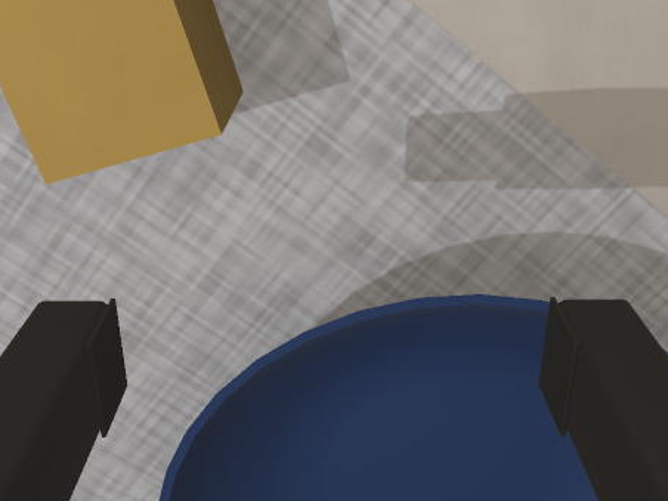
Q1. Distance from the cube at column 110, row 55 to the bowl at column 393, row 463? Use a full sentence.
A1. As the crow flies, the bowl at column 393, row 463 to the cube at column 110, row 55 is 170 mm.

Q2. What depth would a depth sensor at the camera report for the bowl at column 393, row 463? Use a full sentence.
A2. The camera sees the bowl at column 393, row 463 at a depth of 265 mm.

Q3. which of point column 166, row 98 and point column 667, row 99 does the camera see from farther away
Use a full sentence.
A3. Between point column 166, row 98 and point column 667, row 99, the object deeper in the scene is point column 667, row 99.

Q4. distance camera the cube at column 110, row 55
Use a full sentence.
A4. The cube at column 110, row 55 lies at roughly 165 mm from the camera.

Q5. Distance of point column 253, row 274 from the lens? Use a full sentence.
A5. The camera's distance to point column 253, row 274 comes out to 238 mm.

